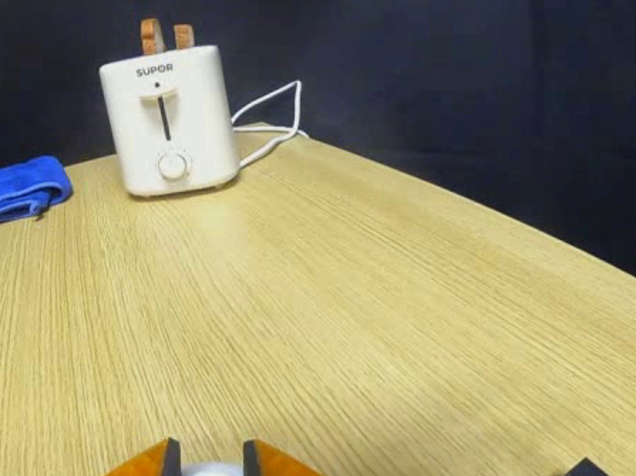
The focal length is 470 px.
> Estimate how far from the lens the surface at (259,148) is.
60.5 cm
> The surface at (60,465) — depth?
14.1 cm
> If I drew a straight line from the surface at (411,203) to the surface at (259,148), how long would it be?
28.2 cm
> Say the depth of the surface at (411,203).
39.8 cm
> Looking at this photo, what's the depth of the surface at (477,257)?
30.1 cm
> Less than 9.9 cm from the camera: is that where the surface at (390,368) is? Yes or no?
no
